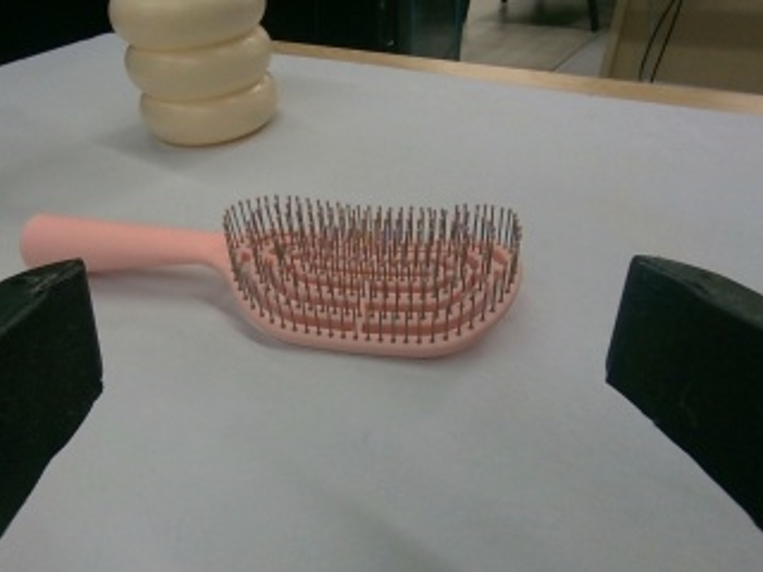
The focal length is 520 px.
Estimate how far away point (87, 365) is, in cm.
8.6
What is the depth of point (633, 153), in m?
0.303
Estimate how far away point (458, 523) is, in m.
0.146
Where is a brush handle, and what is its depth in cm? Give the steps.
Pixel: (110, 244)
Opposite edges: (121, 268), (124, 225)
Size in pixels = sqrt((124 - 121)^2 + (268 - 225)^2) = 43 px
Physical size ≈ 2.0 cm
Depth = focal length * physical size / size in pixels = 520 * 2.0 / 43 = 24.2 cm
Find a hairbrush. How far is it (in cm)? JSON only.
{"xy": [377, 280], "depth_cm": 20.7}
